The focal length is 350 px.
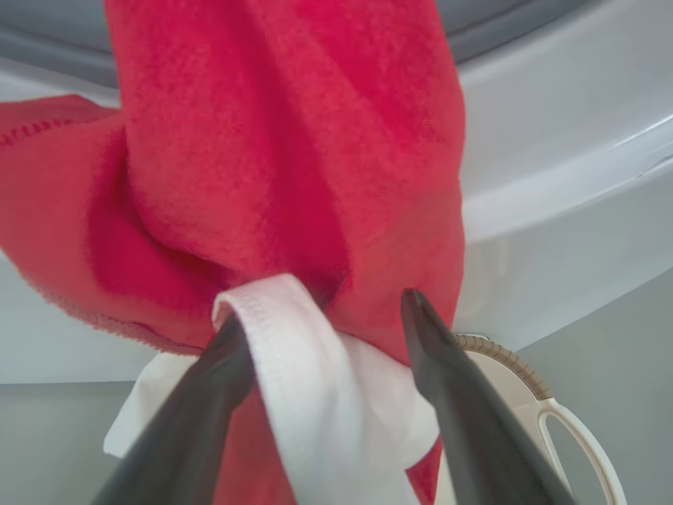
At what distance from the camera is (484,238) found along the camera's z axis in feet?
0.505

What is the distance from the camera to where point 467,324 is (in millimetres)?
264

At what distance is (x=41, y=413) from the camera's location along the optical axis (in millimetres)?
302

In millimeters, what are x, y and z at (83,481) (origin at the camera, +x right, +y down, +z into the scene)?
(-220, 200, 283)

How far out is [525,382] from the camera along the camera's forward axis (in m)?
0.258

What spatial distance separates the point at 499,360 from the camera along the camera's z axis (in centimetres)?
26.3

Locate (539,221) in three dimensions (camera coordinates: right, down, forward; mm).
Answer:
(89, -14, 148)

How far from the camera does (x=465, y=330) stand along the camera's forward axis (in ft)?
0.907

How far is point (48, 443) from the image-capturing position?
0.291 m

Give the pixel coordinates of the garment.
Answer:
[298, 365]

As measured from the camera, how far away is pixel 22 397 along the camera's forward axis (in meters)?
0.305
